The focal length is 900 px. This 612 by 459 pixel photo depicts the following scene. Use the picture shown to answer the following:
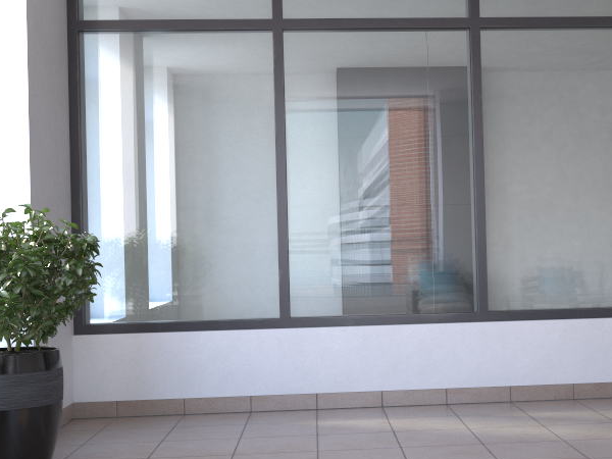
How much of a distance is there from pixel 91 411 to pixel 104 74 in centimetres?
204

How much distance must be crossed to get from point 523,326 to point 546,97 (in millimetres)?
1457

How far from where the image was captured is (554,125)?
18.5ft

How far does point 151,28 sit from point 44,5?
685 mm

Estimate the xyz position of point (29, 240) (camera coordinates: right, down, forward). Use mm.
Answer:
(-1271, 51, 4293)

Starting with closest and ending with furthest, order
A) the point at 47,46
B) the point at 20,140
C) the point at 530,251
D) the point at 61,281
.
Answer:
the point at 61,281 → the point at 20,140 → the point at 47,46 → the point at 530,251

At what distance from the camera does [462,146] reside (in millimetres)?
5629

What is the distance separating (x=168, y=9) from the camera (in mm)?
5677

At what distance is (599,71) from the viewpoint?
564cm

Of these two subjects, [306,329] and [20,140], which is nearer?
[20,140]

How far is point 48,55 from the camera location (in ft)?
17.2

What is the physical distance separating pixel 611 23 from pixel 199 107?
8.68ft

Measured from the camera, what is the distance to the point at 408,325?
5534 mm

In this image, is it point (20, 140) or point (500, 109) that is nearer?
point (20, 140)

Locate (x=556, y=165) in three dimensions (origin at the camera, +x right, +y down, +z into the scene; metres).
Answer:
(1.58, -0.40, 5.62)

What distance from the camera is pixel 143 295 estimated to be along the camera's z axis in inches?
221

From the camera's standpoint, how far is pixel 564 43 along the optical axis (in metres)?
5.65

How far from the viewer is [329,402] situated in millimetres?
5523

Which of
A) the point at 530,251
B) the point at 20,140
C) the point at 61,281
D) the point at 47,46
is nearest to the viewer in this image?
the point at 61,281

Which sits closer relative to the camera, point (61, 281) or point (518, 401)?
point (61, 281)

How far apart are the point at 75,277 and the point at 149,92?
1.89 meters

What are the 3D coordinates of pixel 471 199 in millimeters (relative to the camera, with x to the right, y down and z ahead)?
(1040, -189, 5616)

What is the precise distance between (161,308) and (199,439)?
111 centimetres
